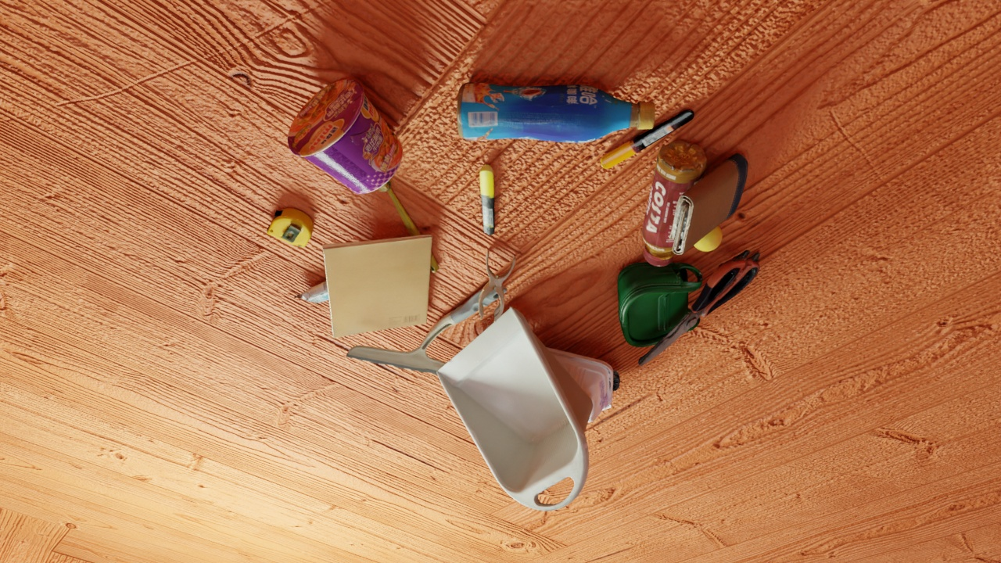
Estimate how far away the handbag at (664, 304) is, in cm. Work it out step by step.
Opposite edges: (616, 282), (702, 282)
True span across the view ≈ 12.2 cm
Span in the image = 702 - 616 = 86 px
Focal length ≈ 720 px
Depth = focal length · true span / span in the image = 720 · 12.2 / 86 = 102.1 cm
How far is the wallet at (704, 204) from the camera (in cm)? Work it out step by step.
Opposite edges: (743, 156), (674, 254)
True span across the view ≈ 14.4 cm
Span in the image = √((743 - 674)² + (254 - 156)²) = 120 px
Depth = focal length · true span / span in the image = 720 · 14.4 / 120 = 86.4 cm
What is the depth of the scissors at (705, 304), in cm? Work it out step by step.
Opposite edges: (638, 359), (759, 255)
True span across the view ≈ 22.1 cm
Span in the image = √((759 - 638)² + (359 - 255)²) = 160 px
Depth = focal length · true span / span in the image = 720 · 22.1 / 160 = 99.5 cm
